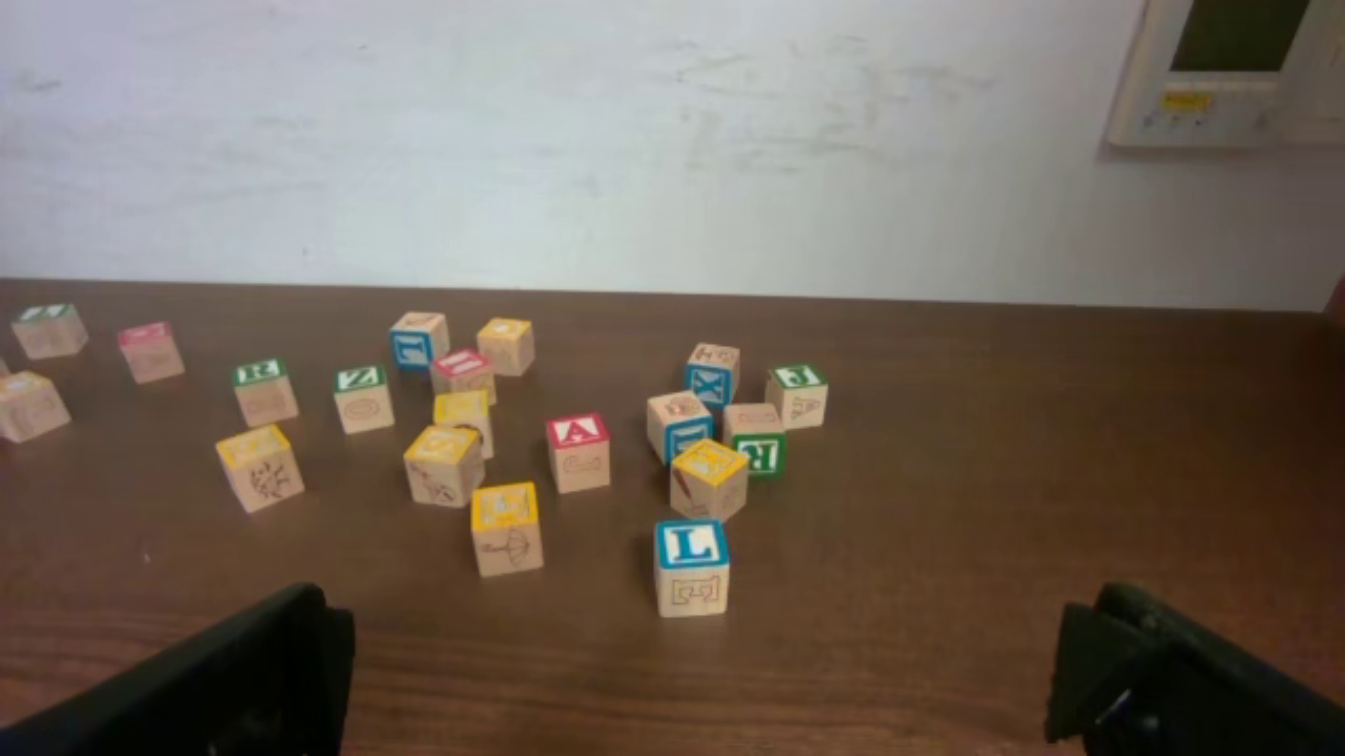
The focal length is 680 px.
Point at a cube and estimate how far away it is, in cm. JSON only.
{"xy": [688, 542], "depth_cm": 30.1}
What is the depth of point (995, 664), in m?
0.285
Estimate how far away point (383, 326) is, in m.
0.562
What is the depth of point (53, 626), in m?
0.297
